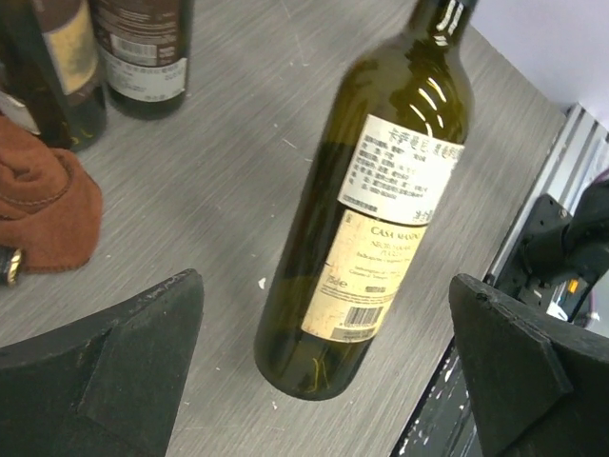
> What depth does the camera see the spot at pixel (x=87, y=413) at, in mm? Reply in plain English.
In camera coordinates, the spot at pixel (x=87, y=413) has a depth of 83 millimetres.
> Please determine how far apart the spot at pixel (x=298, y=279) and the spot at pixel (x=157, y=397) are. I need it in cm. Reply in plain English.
The estimated distance from the spot at pixel (x=157, y=397) to the spot at pixel (x=298, y=279) is 12.7 centimetres.
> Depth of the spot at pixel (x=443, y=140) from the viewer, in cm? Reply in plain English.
In this image, the depth of the spot at pixel (x=443, y=140) is roughly 19.1 centimetres.
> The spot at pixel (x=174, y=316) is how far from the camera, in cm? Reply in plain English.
The depth of the spot at pixel (x=174, y=316) is 12.5 centimetres.
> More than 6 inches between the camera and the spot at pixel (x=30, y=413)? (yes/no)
No.
